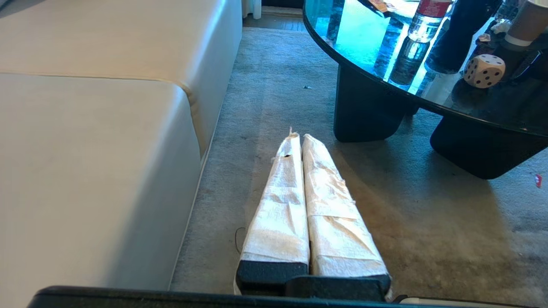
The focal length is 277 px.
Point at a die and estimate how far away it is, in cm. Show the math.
Position in the image: (484, 71)
Endpoints: (478, 88), (491, 55)
Size in the image = √((491 − 478)² + (88 − 55)²) = 35 px
Actual size ≈ 6.6 cm
Distance = focal length × actual size ÷ size in the image = 277 × 6.6 ÷ 35 = 52.2 cm
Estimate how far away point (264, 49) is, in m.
1.501
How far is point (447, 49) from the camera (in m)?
0.674
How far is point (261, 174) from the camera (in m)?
0.944
